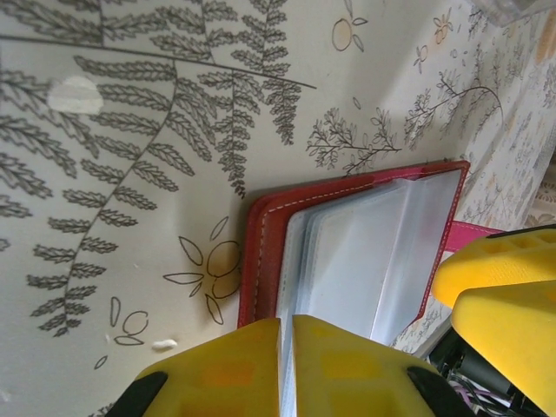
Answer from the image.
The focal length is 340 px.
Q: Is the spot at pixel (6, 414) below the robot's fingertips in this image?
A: Yes.
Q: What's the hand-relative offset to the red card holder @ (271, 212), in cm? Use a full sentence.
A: The three-part move needed to put the fingertips on the red card holder @ (271, 212) is 0.4 centimetres left, 3.5 centimetres up and 0.5 centimetres forward.
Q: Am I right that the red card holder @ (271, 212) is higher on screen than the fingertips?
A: Yes.
